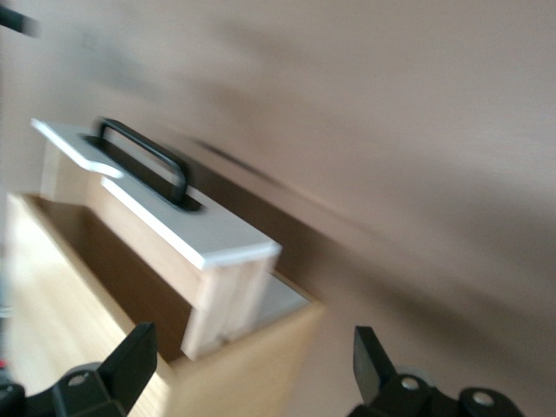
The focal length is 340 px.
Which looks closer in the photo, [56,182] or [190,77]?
[56,182]

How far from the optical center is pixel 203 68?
486 mm

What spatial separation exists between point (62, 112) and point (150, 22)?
15.51 inches

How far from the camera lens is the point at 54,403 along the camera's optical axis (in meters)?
0.10

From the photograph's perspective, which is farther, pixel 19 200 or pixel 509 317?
pixel 19 200

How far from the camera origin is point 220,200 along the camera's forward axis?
0.48 m

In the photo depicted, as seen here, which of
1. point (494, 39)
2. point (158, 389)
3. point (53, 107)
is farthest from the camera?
point (53, 107)

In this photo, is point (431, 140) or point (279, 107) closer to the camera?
point (431, 140)

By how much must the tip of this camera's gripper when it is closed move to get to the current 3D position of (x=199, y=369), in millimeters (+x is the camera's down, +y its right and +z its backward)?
(64, -52, -94)

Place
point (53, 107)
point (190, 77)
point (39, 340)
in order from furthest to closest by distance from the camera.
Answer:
point (53, 107) > point (190, 77) > point (39, 340)

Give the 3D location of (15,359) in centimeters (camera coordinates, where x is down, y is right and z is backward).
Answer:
(20.4, -36.1, -45.4)

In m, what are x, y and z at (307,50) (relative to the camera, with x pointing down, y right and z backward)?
(-0.178, 0.031, -0.375)

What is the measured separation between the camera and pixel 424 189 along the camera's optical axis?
0.30 metres

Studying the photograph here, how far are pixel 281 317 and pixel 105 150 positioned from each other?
0.812 feet

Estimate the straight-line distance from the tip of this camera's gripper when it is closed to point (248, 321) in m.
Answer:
0.15

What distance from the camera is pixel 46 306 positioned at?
0.36 metres

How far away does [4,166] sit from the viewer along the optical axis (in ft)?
3.55

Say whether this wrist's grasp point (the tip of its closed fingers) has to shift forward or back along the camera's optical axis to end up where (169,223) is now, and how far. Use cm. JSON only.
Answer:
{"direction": "forward", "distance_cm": 8.8}

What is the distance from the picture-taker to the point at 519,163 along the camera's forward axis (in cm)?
26.0

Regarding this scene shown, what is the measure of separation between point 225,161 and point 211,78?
0.12 m

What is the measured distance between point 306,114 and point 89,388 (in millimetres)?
336

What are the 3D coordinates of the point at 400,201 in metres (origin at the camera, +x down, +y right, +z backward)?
(-0.008, 0.115, -0.319)

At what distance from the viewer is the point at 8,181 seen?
1077 millimetres

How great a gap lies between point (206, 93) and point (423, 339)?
0.41 metres

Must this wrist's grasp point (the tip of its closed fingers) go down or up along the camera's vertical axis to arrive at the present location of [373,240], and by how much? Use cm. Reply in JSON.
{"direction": "up", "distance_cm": 2.9}

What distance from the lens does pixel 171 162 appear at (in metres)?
0.29

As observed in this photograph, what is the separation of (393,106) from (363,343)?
250 mm
